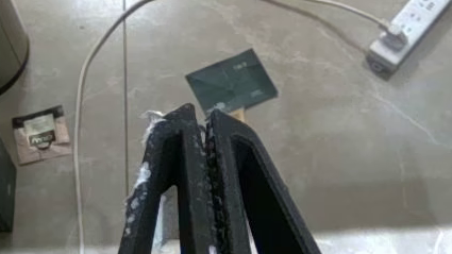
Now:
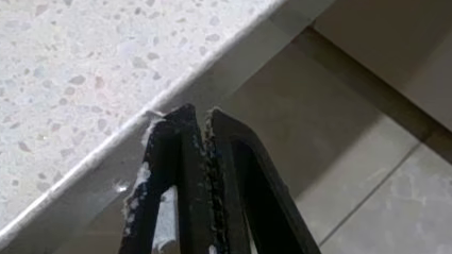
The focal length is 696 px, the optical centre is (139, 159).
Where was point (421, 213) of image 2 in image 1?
out of view
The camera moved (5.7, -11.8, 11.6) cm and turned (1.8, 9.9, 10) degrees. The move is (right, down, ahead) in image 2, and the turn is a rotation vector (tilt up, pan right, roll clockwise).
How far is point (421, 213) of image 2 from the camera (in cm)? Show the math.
Same point in image 1: out of view, so can't triangulate
Estimated depth ≈ 107.1 cm
